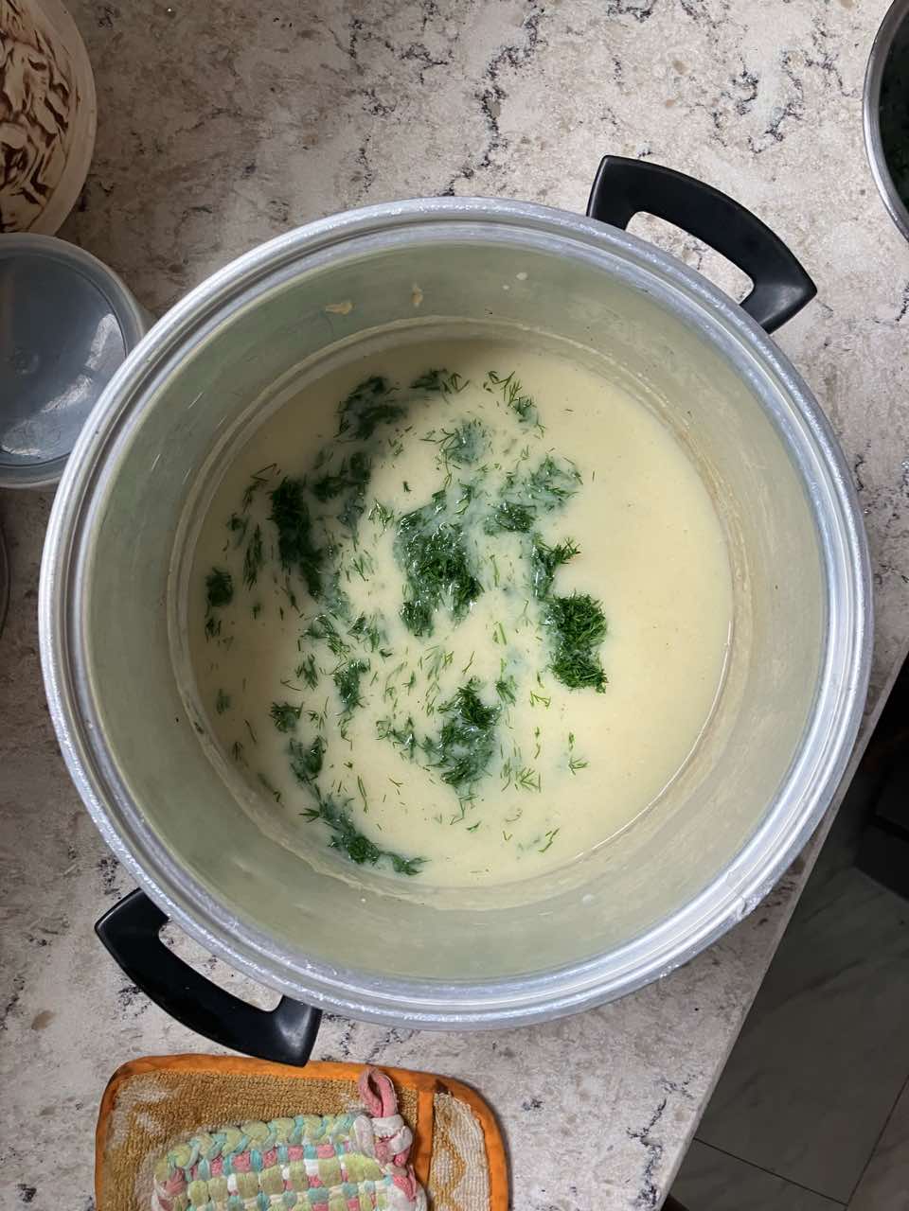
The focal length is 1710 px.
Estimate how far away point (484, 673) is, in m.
0.674
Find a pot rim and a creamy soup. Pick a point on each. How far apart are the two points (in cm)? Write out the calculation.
Pot rim: at (506, 991), depth ≈ 57.7 cm
Creamy soup: at (461, 612), depth ≈ 67.3 cm
Offset in the image plane ≈ 12.9 cm
Depth offset = 67.3 - 57.7 = 9.6 cm
Total distance = √(offset in the image plane² + depth offset²) = √(12.9² + 9.6²) = 16.1 cm
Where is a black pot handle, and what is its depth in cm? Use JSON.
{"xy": [705, 225], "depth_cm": 59.4}
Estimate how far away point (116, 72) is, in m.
0.688
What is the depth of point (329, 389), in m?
0.678
